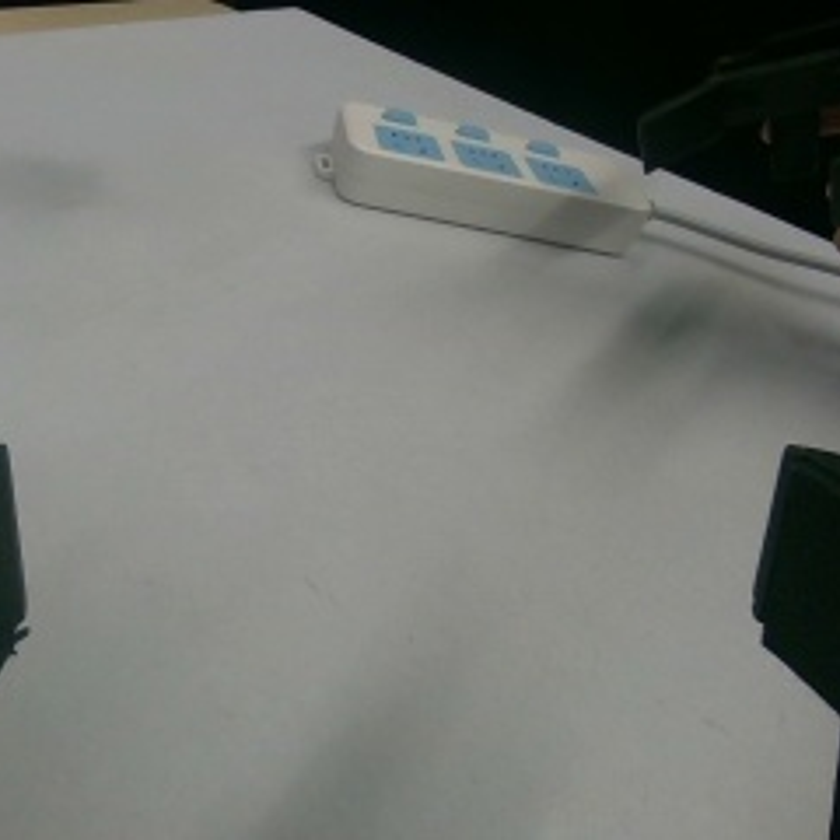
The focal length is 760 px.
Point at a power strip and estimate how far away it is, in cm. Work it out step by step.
Location: (414, 166)
Endpoints: (330, 146), (649, 210)
Apparent size = sqrt((649 - 330)**2 + (210 - 146)**2) = 325 px
Real size ~ 16.7 cm
Distance = focal length * real size / apparent size = 760 * 16.7 / 325 = 39.1 cm
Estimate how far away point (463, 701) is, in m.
0.187
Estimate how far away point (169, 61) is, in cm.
46.1
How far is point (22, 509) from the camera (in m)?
0.199
